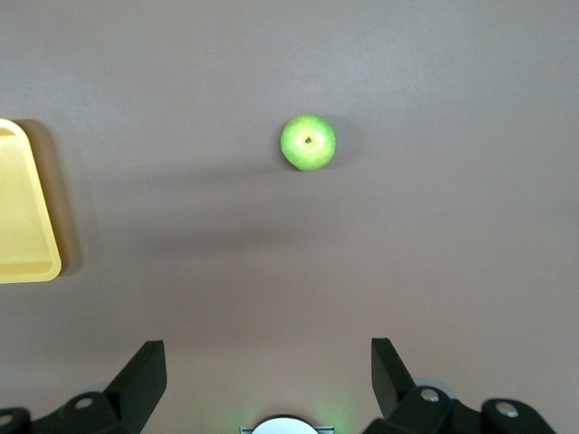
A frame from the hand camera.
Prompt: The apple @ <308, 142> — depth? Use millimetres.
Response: 474 mm

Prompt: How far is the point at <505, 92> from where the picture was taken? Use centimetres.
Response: 49.6 cm

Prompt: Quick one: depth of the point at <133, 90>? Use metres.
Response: 0.518 m

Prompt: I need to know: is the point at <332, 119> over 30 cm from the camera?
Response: yes

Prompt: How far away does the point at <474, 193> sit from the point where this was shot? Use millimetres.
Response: 540 mm

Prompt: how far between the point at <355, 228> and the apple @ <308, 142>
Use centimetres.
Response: 17.0 cm

